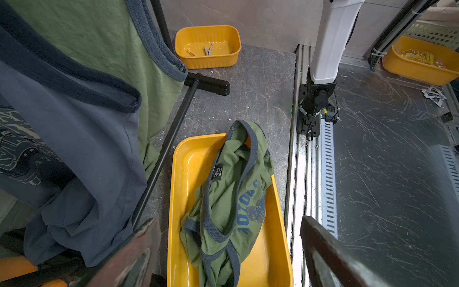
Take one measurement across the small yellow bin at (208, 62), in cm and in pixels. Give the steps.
Real size: about 17.8 cm
Opposite edges: (207, 25), (209, 68)
Size in the image = sqrt((209 - 207)^2 + (68 - 25)^2) = 43 px
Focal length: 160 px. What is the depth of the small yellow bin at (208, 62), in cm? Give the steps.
Depth = focal length * real size / size in the image = 160 * 17.8 / 43 = 66.2 cm
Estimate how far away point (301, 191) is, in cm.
45.1
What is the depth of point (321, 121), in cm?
54.6
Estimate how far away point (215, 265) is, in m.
0.330
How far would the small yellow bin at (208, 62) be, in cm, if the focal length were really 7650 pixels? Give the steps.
Depth = focal length * real size / size in the image = 7650 * 17.8 / 43 = 3166.7 cm
